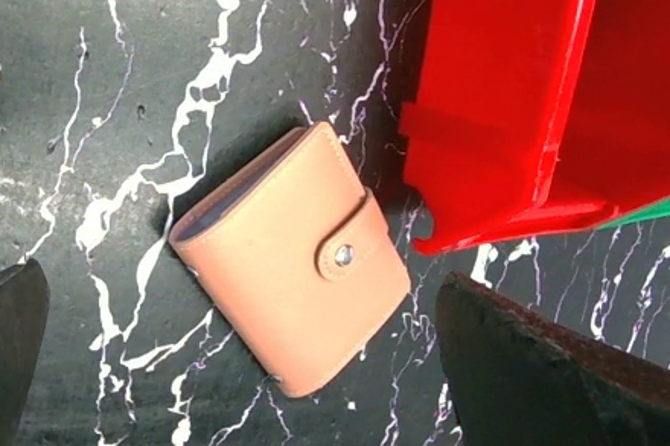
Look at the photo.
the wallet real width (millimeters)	79
